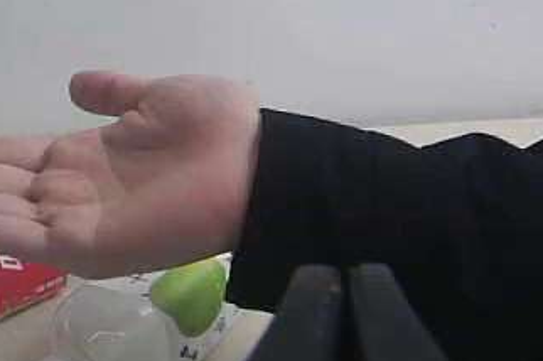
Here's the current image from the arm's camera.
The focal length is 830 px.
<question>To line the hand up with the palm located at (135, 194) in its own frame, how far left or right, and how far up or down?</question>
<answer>left 7.3 cm, then down 7.1 cm</answer>
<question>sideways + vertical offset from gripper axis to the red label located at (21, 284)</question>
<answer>left 18.4 cm, then down 20.6 cm</answer>
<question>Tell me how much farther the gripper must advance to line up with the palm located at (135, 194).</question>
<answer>17.6 cm</answer>
